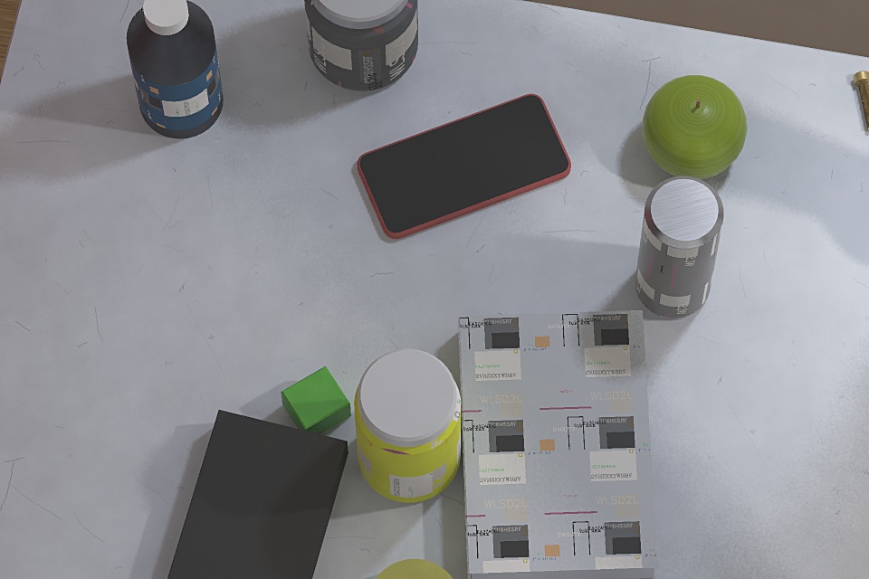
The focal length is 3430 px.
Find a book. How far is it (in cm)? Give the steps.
Pixel: (557, 446)
Opposite edges: (463, 450), (650, 443)
Span in pixels = sqrt((650 - 463)^2 + (450 - 443)^2) = 187 px
True span ≈ 12.8 cm
Distance = focal length * true span / span in pixels = 3430 * 12.8 / 187 = 234.8 cm
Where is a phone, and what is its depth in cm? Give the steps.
Pixel: (463, 166)
Opposite edges: (370, 200), (557, 131)
Span in pixels = sqrt((557 - 370)^2 + (200 - 131)^2) = 199 px
True span ≈ 14.3 cm
Distance = focal length * true span / span in pixels = 3430 * 14.3 / 199 = 246.5 cm
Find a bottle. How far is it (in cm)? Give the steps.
Pixel: (175, 67)
Opposite edges: (132, 74), (217, 62)
Span in pixels = sqrt((217 - 132)^2 + (74 - 62)^2) = 86 px
True span ≈ 6.0 cm
Distance = focal length * true span / span in pixels = 3430 * 6.0 / 86 = 239.3 cm
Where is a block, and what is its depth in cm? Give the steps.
Pixel: (316, 403)
Opposite edges: (301, 379), (330, 427)
Span in pixels = sqrt((330 - 301)^2 + (427 - 379)^2) = 56 px
True span ≈ 3.9 cm
Distance = focal length * true span / span in pixels = 3430 * 3.9 / 56 = 238.9 cm
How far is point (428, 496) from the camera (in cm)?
234.0
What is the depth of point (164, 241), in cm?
242.5
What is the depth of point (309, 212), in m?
2.432
